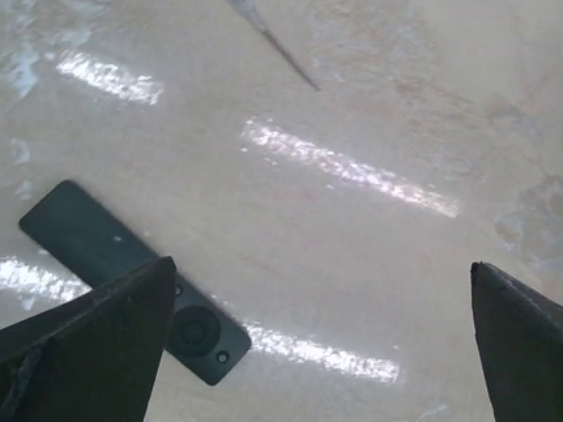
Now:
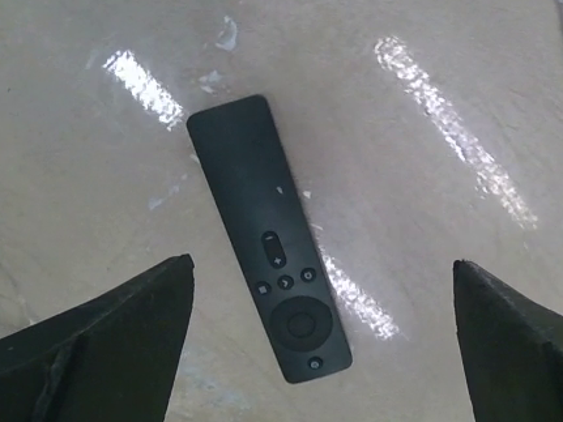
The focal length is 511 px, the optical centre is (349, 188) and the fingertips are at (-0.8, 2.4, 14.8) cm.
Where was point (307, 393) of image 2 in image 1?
[236, 389]
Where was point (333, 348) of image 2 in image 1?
[229, 336]
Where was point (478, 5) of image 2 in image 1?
[192, 44]
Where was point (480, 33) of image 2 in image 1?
[204, 60]
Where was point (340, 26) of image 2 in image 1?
[101, 105]
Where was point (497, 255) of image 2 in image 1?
[313, 204]
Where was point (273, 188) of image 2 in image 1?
[111, 239]
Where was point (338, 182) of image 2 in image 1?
[164, 213]
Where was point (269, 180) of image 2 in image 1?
[105, 235]
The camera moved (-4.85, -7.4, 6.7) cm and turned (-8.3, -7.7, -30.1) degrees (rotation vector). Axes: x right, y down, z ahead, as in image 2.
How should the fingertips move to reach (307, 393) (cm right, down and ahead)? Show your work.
Match in image 1: (236, 389)
Lens distortion: small
Without the rotation = (236, 389) rotated by (8.3, 7.7, 30.1) degrees = (245, 246)
Shift in y = 246 - 393 = -147 px
Pixels from centre = 246 - 188 = 58 px
Depth = (focal length * move down - pixels from centre * move ahead) / shift = (511 * (-7.4) - 58 * 6.7) / (-147) = (-3781.4 - 388.6) / (-147) = -4170 / (-147) = 28.4 cm
Right of the camera = (x - centre x) * depth / focal length = (307 - 349) * 28.4 / 511 = -2.3 cm
Down from the camera = (y - centre y) * depth / focal length = (393 - 188) * 28.4 / 511 = 11.4 cm
Offset = (right, down, depth) - fingertips = (-2.3, 11.4, 28.4) - (-0.8, 2.4, 14.8) = (-1.5, 9.0, 13.6) cm
Between the fingers? no
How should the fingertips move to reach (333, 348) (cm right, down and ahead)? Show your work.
Match in image 1: (229, 336)
Lens distortion: small
Without the rotation = (229, 336) rotated by (8.3, 7.7, 30.1) degrees = (262, 200)
Shift in y = 200 - 348 = -148 px
Pixels from centre = 200 - 188 = 12 px
Depth = (focal length * move down - pixels from centre * move ahead) / shift = (511 * (-7.4) - 12 * 6.7) / (-148) = (-3781.4 - 80.4) / (-148) = -3861.8 / (-148) = 26.1 cm
Right of the camera = (x - centre x) * depth / focal length = (333 - 349) * 26.1 / 511 = -0.8 cm
Down from the camera = (y - centre y) * depth / focal length = (348 - 188) * 26.1 / 511 = 8.2 cm
Offset = (right, down, depth) - fingertips = (-0.8, 8.2, 26.1) - (-0.8, 2.4, 14.8) = (0.0, 5.8, 11.3) cm
Between the fingers? no
